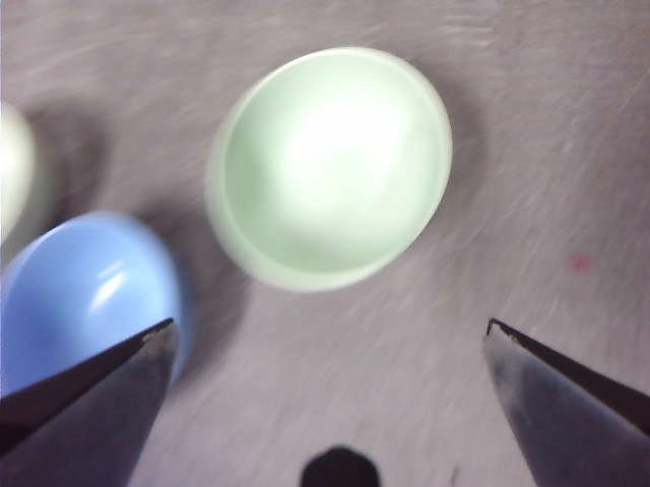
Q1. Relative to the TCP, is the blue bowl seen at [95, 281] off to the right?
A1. no

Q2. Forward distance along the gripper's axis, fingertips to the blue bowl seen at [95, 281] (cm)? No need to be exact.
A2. 18

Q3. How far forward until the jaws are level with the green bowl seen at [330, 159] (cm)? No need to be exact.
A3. 19

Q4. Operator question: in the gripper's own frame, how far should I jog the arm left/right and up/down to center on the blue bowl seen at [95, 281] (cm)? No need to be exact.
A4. left 17; down 7

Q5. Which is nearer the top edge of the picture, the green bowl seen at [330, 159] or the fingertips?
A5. the green bowl seen at [330, 159]

